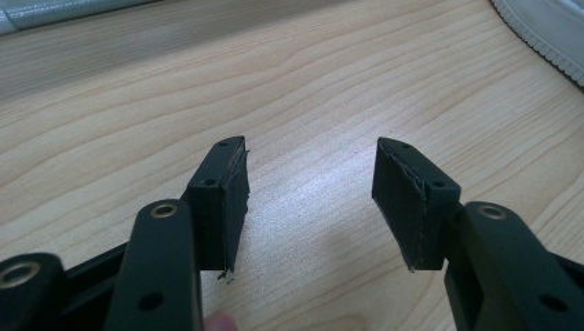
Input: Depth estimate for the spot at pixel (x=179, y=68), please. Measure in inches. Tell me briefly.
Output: The z-distance from the camera to the spot at pixel (x=179, y=68) is 6.1 in.
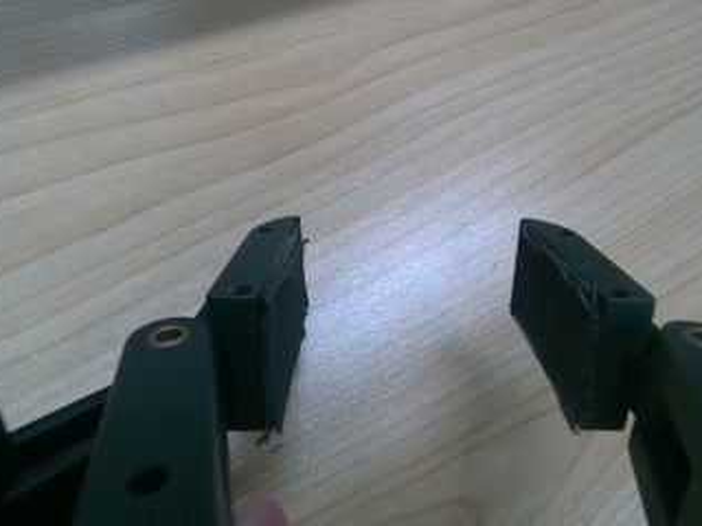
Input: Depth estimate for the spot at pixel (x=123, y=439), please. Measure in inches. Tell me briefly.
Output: The z-distance from the camera to the spot at pixel (x=123, y=439) is 2.2 in.
